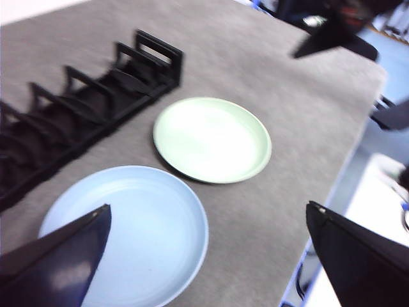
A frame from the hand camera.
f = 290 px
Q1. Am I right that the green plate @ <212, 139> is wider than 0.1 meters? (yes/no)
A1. Yes

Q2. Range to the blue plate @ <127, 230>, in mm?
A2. Roughly 384 millimeters

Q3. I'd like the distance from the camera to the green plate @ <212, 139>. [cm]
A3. Roughly 51.9 centimeters

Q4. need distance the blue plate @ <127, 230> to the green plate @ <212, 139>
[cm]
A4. Roughly 21.8 centimeters

